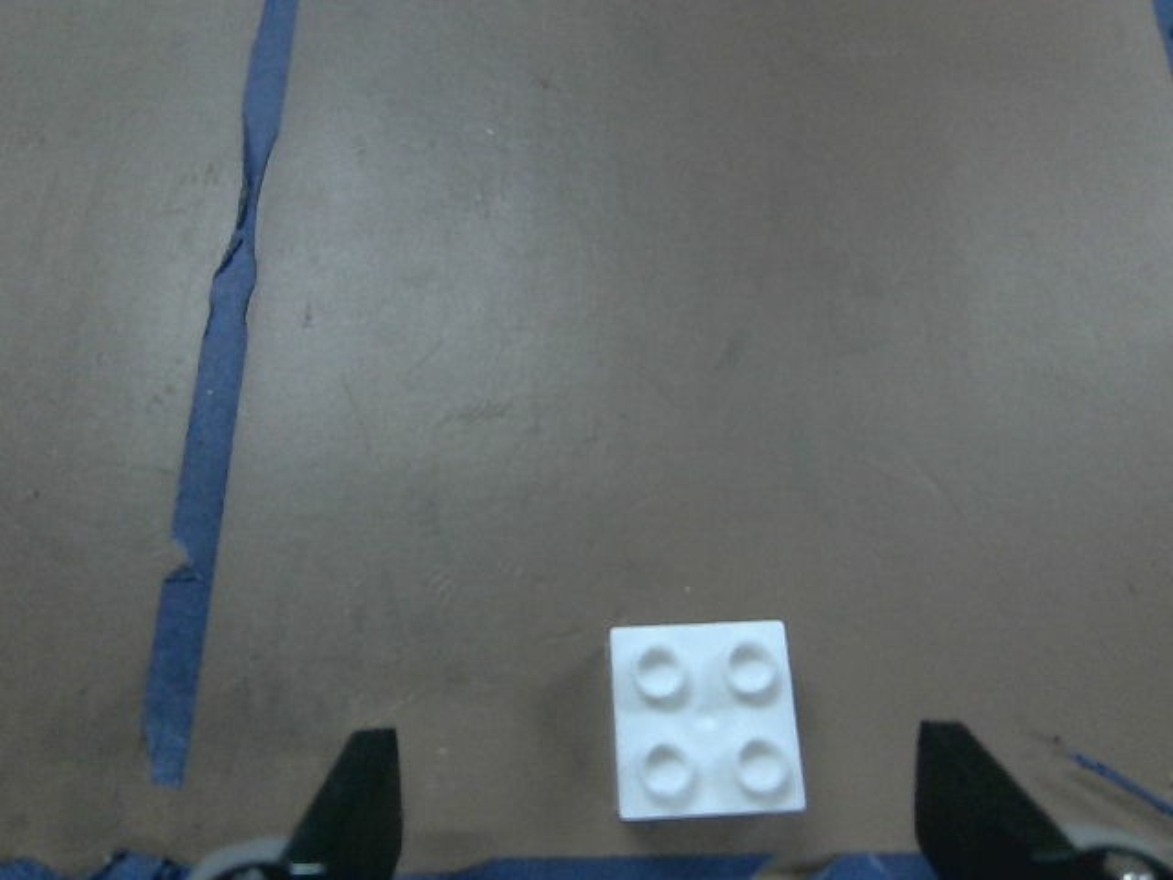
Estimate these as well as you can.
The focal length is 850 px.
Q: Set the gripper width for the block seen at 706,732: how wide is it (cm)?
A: 3.1
